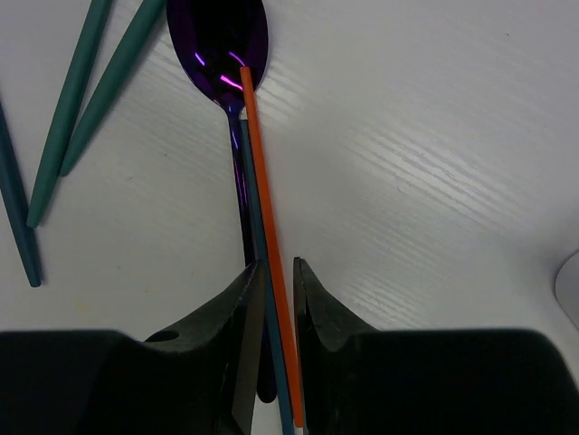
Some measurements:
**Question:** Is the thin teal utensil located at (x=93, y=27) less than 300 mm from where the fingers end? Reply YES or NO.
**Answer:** YES

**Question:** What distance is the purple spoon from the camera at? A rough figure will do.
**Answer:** 143 mm

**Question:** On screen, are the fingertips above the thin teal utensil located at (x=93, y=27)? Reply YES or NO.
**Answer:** NO

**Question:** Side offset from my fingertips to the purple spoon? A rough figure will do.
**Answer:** left: 24 mm

